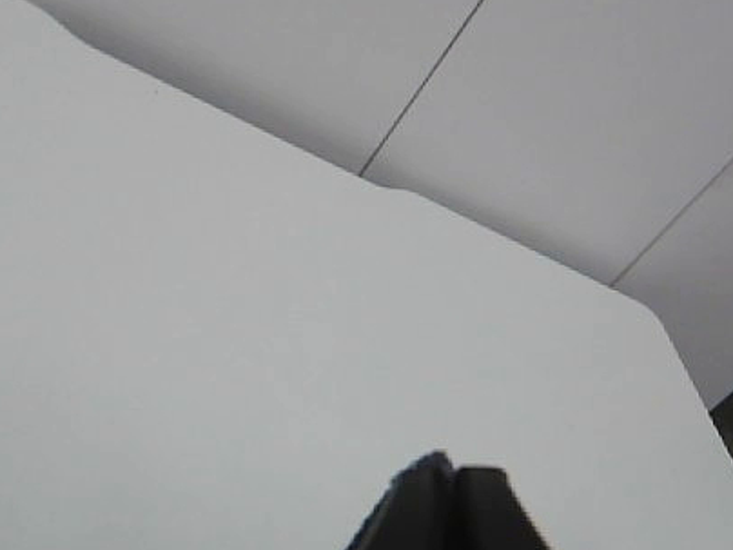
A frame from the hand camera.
How far away does pixel <684, 351> sit from the point where this was shot? Give it in cm. Answer in JSON.
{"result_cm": 134.2}
Distance of pixel <118, 398> from the lens? Give it in cm. Answer in JSON.
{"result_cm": 56.9}
In this photo, does pixel <278, 222> lie less than 50 cm from the point the shot was taken from? Answer in JSON.
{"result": false}
What's the depth to pixel <84, 340>? Give it in cm. Answer in JSON.
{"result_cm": 59.0}
Give me the range from the camera to pixel <325, 518>. Give it in cm. Answer in JSON.
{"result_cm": 58.6}
Quick sanity check: pixel <109, 498> more than 32 cm out from the camera? Answer in JSON.
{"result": true}
Between pixel <182, 403> and pixel <84, 340>, what's the distance? Give it in cm. Answer in JSON.
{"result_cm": 7.3}
